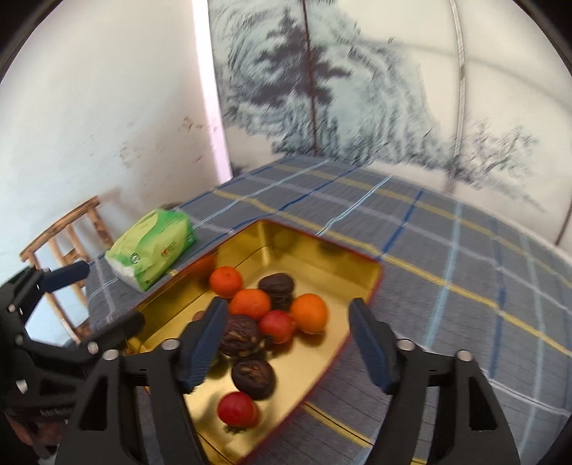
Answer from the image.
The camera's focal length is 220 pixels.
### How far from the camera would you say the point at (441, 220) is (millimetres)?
365 mm

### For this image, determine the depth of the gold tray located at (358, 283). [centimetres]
25.1 cm

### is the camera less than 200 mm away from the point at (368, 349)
Yes

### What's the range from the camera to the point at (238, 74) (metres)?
0.715 m

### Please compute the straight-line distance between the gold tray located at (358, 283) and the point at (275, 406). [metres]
0.166 m

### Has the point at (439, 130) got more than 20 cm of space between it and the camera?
Yes

